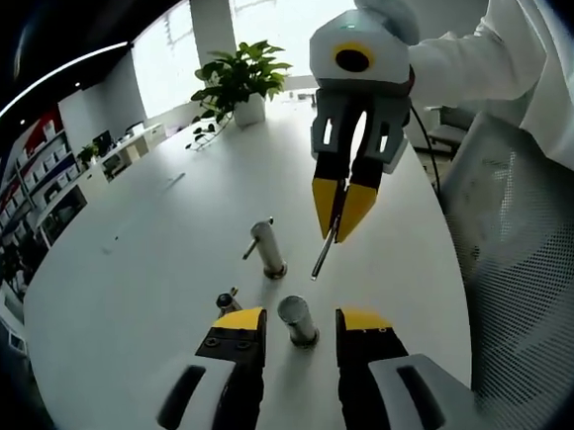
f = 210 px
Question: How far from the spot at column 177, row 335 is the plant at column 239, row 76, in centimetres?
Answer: 81.1 cm or so.

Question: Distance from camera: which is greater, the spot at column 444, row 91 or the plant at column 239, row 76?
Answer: the spot at column 444, row 91

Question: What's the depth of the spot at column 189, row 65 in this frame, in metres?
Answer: Looks like 2.303 m.

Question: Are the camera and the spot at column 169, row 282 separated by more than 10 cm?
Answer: yep

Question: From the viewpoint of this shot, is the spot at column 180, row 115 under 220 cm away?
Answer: nope

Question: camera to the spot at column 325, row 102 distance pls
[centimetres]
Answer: That's 15.9 cm.

